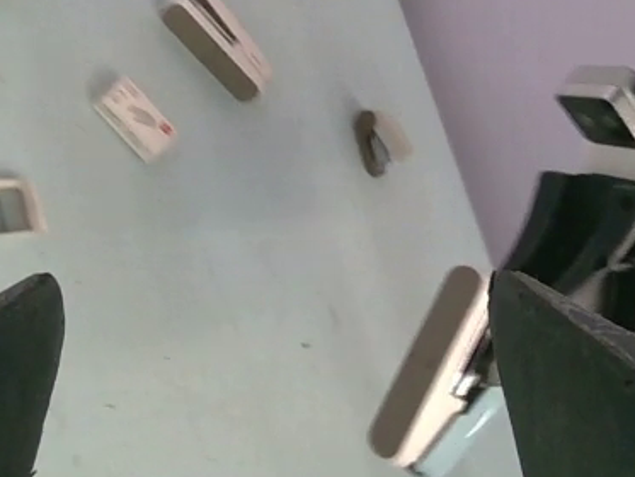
Tell me how far into the scene point [380, 137] sits, measured from the camera. Reply in plain English. Answer: Somewhere near 0.730 m.
Which one's further back, point [29, 103] or point [521, 160]? Reply in plain English. Answer: Farther: point [521, 160]
Say the depth of point [298, 331]. Reply in plain English. Answer: Maybe 0.577 m.
From where this photo was taken, how far away is point [46, 74]? Reply in plain English. Answer: I'd estimate 0.469 m.
Which of point [55, 174] or point [525, 157] is the shorter distance from the camera? Reply in plain English. Answer: Pretty sure it's point [55, 174].
Give the 3D distance separating point [46, 74] and point [380, 137]. Reply in plain English. Answer: It comes to 0.355 m.
